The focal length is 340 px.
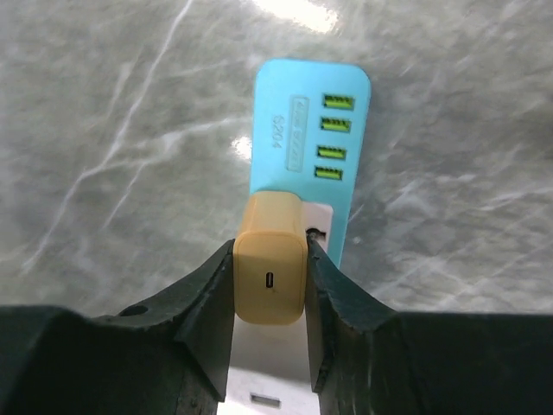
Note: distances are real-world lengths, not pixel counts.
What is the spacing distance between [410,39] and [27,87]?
0.21m

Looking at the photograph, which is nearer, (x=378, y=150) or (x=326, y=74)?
(x=326, y=74)

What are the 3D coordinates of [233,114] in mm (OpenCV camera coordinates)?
(-26, -49, 181)

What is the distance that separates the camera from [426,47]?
0.15m

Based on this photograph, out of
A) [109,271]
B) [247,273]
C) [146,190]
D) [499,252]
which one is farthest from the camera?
[109,271]

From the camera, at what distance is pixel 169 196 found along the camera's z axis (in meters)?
0.21

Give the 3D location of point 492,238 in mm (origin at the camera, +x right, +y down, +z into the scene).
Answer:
(113, 17, 182)

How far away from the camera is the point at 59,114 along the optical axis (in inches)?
7.86

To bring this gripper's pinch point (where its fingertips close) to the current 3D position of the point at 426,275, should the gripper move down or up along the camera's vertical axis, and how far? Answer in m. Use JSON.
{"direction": "down", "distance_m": 0.022}

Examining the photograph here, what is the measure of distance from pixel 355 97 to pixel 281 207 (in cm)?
5.5

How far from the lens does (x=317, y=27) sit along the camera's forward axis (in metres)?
0.16

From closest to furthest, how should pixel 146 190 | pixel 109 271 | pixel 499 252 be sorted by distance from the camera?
1. pixel 499 252
2. pixel 146 190
3. pixel 109 271

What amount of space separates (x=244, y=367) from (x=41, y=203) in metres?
0.19

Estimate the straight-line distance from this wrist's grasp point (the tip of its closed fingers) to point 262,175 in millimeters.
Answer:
34

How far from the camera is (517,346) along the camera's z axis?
3.1 cm

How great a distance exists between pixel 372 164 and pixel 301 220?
63mm

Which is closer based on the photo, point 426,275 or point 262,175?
point 262,175

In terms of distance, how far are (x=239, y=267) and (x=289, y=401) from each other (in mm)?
58

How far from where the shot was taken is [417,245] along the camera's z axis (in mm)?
191

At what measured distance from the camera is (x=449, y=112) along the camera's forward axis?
16.2cm

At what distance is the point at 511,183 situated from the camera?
17.0 centimetres

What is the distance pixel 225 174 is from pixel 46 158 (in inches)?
4.67

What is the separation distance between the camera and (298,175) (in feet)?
0.51

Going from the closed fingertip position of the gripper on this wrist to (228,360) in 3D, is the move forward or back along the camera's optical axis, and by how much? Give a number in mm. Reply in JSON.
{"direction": "back", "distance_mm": 23}

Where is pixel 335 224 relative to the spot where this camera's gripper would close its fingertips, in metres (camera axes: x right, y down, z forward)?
(0.030, -0.010, 0.013)

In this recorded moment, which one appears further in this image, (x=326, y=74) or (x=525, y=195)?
(x=525, y=195)

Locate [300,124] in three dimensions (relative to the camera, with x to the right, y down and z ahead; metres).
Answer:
(0.007, -0.035, 0.147)
